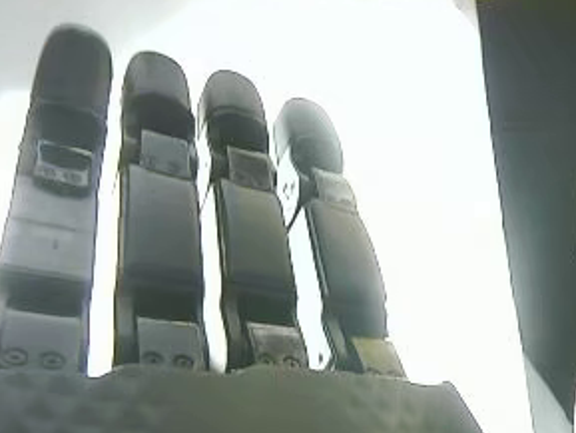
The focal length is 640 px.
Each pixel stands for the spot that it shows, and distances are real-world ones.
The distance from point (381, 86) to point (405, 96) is 2.5 centimetres.
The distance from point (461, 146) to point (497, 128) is 6.2 centimetres.
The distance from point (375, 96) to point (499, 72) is 15.0 centimetres.
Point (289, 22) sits 49.9 centimetres from the camera.
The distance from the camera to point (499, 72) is 59.9 centimetres.
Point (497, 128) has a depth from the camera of 60.2 centimetres.
